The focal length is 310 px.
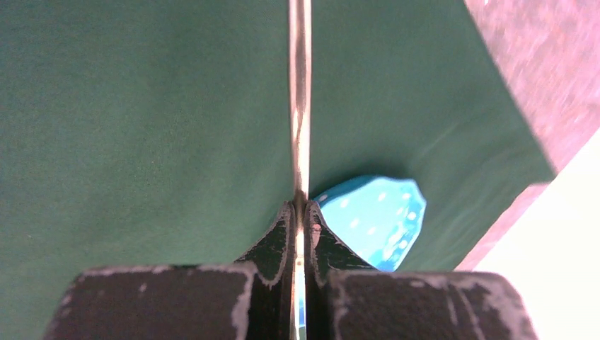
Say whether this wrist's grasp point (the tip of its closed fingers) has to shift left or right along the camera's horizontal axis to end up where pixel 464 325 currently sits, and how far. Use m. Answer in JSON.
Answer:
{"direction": "right", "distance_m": 0.018}

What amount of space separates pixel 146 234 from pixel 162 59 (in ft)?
0.38

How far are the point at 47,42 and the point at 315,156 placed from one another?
6.74 inches

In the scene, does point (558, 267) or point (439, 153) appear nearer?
point (439, 153)

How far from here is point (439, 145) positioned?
0.32 m

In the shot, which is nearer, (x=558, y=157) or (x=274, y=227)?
(x=274, y=227)

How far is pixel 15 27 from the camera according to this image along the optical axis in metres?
0.12

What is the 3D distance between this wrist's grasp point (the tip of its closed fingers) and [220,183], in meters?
0.09

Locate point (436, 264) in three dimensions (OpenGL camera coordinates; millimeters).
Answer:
(224, -160, -520)

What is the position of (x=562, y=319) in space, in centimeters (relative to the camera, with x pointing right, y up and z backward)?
(50.0, -28.9, -59.0)

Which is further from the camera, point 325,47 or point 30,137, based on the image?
point 325,47

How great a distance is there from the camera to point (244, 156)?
211 mm

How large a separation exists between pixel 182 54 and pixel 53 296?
0.17m

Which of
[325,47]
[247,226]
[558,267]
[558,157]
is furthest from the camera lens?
[558,267]

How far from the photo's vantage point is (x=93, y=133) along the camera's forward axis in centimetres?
15.5

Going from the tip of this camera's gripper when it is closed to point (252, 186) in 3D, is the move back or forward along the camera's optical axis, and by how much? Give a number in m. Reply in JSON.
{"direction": "forward", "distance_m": 0.079}

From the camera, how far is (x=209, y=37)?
159 mm

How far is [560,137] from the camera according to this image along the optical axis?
1.694ft

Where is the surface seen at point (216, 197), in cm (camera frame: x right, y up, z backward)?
(-6.3, -1.9, -21.7)

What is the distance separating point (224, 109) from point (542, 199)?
0.74m

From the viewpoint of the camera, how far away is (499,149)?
16.10 inches

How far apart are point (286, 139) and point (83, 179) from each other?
12.4 cm

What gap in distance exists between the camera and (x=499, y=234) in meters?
0.64

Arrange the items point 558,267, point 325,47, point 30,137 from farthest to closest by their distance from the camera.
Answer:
1. point 558,267
2. point 325,47
3. point 30,137

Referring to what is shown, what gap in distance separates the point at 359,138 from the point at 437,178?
0.507 feet

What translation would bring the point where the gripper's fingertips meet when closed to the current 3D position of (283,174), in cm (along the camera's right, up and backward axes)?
(-1.5, 1.6, -8.8)

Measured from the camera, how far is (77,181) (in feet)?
0.54
